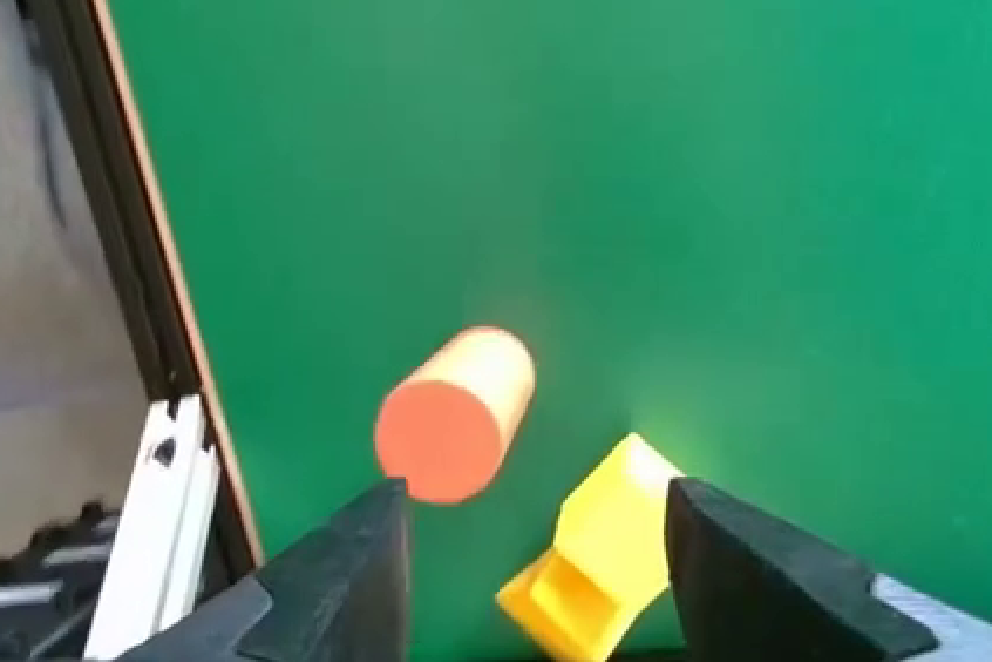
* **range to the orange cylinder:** 17.2 cm
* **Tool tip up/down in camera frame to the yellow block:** down
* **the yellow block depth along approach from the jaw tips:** 7.8 cm
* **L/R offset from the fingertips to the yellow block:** 1.8 cm right
